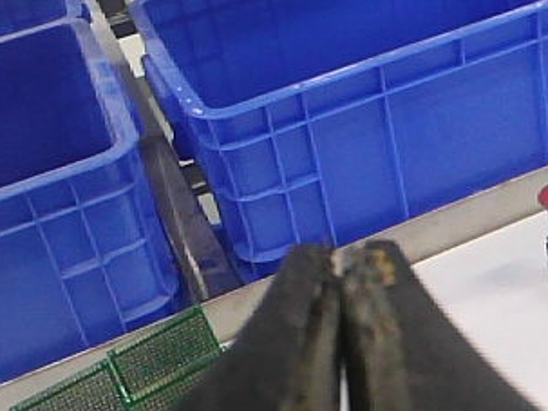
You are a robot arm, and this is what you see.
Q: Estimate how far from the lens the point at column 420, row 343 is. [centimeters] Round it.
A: approx. 9 centimeters
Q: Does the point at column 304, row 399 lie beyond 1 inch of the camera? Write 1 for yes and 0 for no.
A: 1
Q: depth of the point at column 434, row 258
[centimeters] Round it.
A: approx. 73 centimeters
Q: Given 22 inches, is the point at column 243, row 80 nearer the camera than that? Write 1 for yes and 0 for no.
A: 0
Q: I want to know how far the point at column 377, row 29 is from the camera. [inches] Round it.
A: approx. 38 inches
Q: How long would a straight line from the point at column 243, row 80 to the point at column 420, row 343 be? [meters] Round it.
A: approx. 0.87 meters
